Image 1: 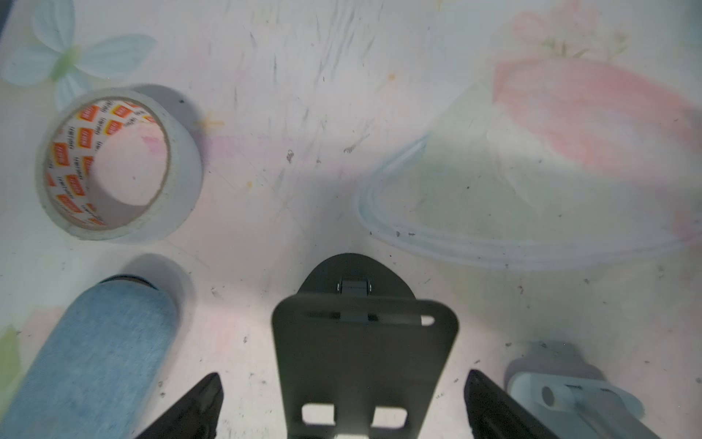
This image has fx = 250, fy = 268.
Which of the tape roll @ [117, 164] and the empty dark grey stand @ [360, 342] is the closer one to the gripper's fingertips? empty dark grey stand
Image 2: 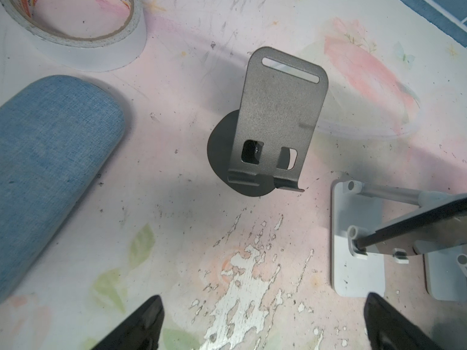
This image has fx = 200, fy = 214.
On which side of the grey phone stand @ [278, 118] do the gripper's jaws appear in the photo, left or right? left
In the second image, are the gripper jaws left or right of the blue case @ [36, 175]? right
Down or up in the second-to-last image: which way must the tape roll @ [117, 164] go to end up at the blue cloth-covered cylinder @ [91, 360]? down
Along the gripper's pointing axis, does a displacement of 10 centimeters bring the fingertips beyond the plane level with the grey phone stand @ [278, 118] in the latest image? Yes
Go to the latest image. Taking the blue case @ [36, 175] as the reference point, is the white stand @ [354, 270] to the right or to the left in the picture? right
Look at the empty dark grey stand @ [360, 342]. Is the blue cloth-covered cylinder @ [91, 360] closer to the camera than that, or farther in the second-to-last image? farther
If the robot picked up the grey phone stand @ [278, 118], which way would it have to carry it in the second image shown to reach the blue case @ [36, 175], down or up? down
